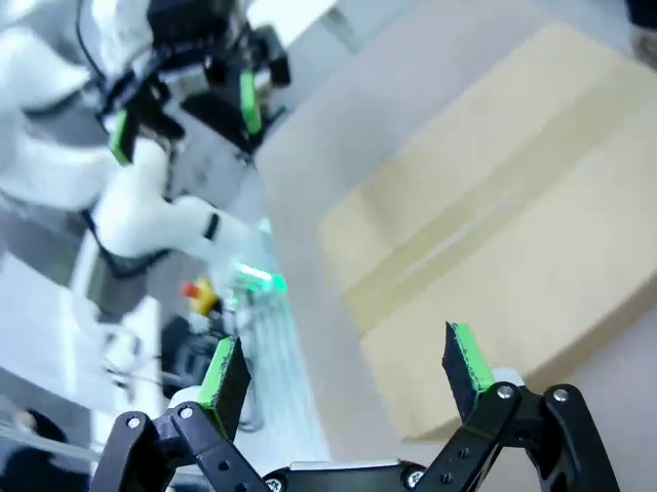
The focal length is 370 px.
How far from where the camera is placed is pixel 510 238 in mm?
246

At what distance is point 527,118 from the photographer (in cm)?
27.0

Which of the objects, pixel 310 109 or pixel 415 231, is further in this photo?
pixel 310 109

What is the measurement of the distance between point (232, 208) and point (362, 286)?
88.61 inches

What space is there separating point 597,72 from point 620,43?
198 mm

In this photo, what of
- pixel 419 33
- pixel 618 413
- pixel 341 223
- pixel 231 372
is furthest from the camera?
pixel 419 33

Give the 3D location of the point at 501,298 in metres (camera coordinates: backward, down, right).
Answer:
(-0.236, 0.031, 0.118)

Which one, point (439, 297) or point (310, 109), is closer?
point (439, 297)

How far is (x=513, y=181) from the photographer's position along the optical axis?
0.853 ft

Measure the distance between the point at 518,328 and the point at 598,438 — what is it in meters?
0.164

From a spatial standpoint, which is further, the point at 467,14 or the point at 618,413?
the point at 467,14

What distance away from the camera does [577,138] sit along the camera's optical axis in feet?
0.761

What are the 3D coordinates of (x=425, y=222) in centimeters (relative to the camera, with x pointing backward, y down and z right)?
(-30.4, -2.5, 8.0)

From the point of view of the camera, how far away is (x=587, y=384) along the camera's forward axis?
0.818 ft

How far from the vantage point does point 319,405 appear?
1.453ft

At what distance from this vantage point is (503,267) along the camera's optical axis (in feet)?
0.796

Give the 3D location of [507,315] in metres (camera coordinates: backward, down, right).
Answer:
(-0.229, 0.041, 0.120)

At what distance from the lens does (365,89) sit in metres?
0.627

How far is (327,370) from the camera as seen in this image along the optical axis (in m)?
0.454

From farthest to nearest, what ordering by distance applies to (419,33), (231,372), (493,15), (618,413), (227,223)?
(227,223) → (419,33) → (493,15) → (618,413) → (231,372)

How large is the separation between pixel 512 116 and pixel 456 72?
0.263m

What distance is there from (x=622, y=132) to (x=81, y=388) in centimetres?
97.2

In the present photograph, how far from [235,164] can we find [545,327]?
8.898 feet
